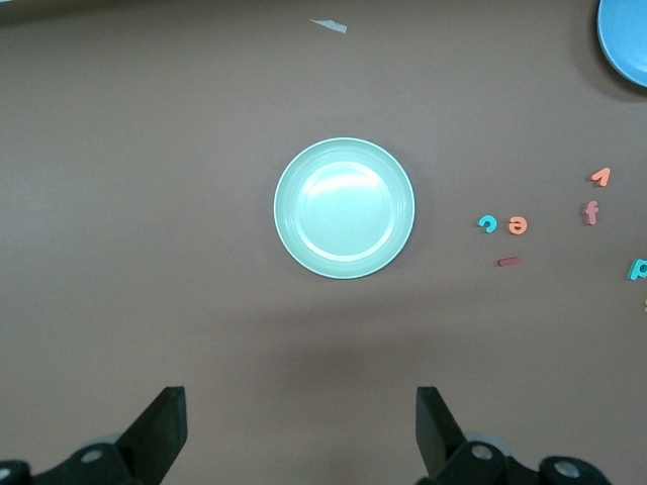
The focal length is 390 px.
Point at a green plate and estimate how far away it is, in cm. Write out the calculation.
Location: (345, 208)
Edge pixels: (344, 137), (344, 279)
Size in the image = 279 - 137 = 142 px
True size: about 19.9 cm
Depth = focal length * true size / size in the image = 390 * 19.9 / 142 = 54.7 cm
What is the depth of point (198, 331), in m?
0.600
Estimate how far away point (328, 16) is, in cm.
55.5
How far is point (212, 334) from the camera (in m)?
0.599
